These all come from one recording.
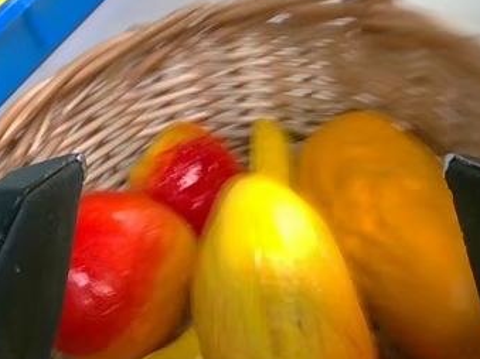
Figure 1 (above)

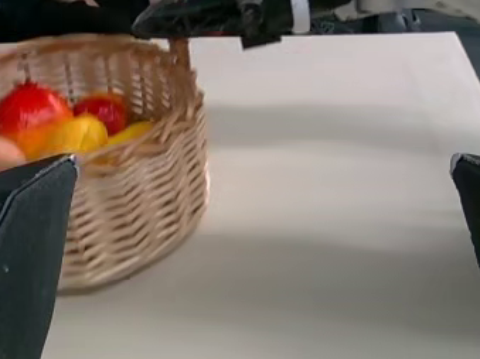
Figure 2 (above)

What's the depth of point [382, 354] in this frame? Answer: About 32.0 centimeters
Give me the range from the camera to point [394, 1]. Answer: About 35.8 centimeters
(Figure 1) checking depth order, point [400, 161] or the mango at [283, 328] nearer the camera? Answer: The mango at [283, 328]
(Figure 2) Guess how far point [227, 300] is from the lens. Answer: About 35.7 centimeters
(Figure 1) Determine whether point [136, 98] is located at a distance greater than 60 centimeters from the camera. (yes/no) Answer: No
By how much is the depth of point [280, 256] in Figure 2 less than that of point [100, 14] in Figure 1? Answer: 9.3 centimeters
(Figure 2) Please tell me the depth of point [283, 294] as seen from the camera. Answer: About 35.8 centimeters
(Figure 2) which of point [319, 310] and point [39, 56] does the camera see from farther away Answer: Point [39, 56]
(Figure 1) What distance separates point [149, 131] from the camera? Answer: About 25.3 centimeters
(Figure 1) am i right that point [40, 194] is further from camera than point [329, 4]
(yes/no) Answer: No
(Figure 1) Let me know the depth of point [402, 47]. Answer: About 19.7 centimeters
